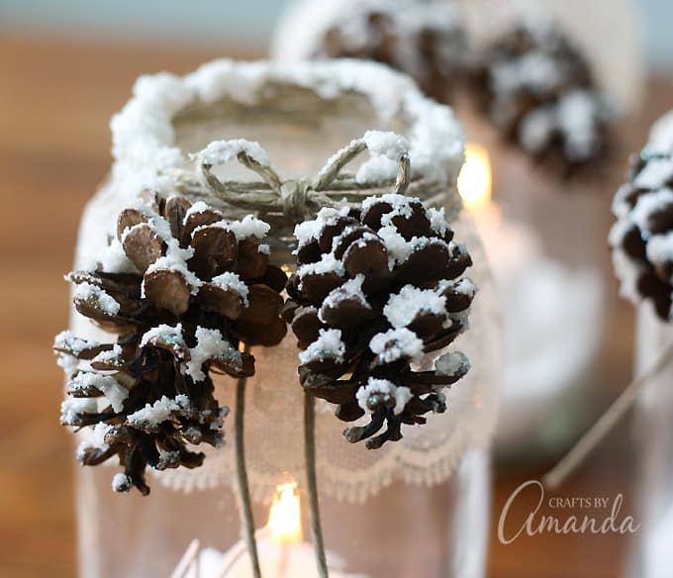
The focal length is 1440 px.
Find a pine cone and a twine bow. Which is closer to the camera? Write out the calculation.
Pine cone: at (167, 334), depth ≈ 30.4 cm
Twine bow: at (290, 189), depth ≈ 33.5 cm
Compare the depths: 30.4 < 33.5
Closer: pine cone
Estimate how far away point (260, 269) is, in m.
0.32
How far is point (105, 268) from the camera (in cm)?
31.7
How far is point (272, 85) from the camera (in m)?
0.40
